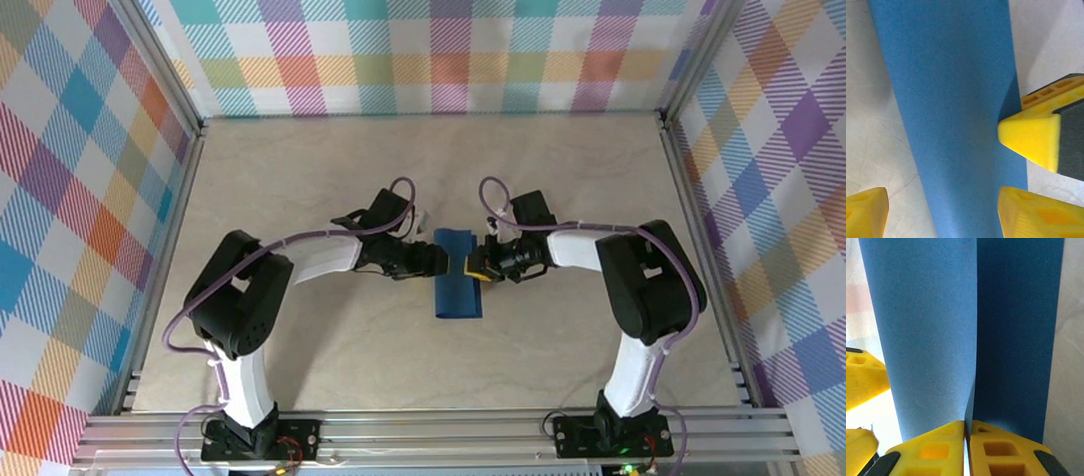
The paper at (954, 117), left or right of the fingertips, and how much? 0.6 cm to the right
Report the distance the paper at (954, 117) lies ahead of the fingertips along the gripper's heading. ~2.8 cm
